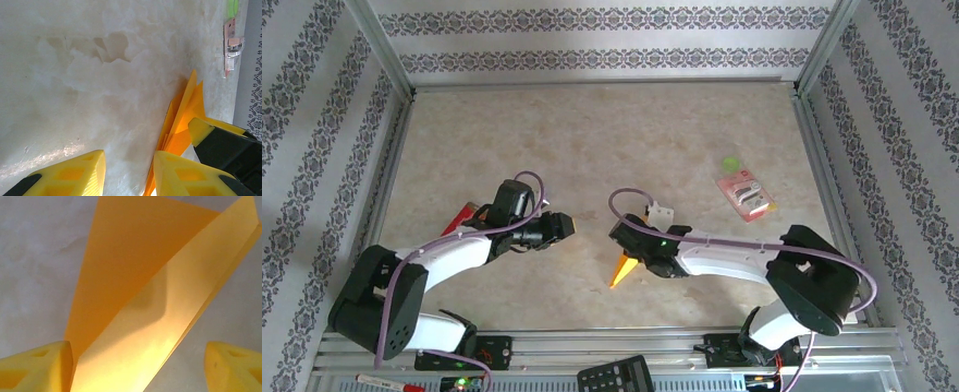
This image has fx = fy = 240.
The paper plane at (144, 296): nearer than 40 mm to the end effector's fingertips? yes
